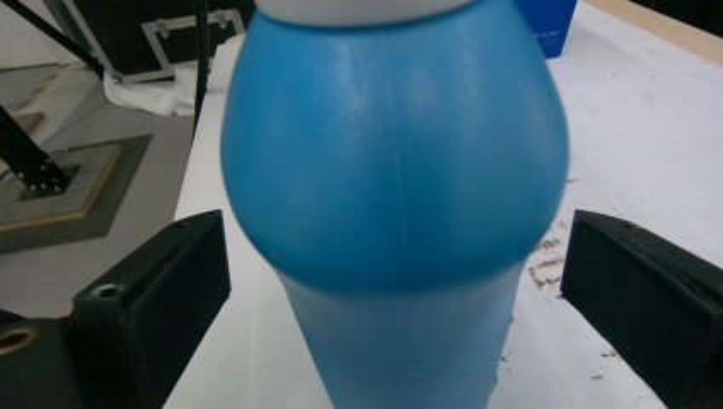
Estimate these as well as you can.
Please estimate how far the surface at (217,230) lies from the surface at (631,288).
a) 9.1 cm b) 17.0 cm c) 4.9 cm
a
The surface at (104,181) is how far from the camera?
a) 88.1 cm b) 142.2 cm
b
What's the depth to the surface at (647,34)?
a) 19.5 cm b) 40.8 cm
b
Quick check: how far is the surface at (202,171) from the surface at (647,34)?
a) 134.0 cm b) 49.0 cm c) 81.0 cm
b
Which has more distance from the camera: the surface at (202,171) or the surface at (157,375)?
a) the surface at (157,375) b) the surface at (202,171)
b
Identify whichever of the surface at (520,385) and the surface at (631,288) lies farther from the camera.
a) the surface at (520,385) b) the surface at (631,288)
a
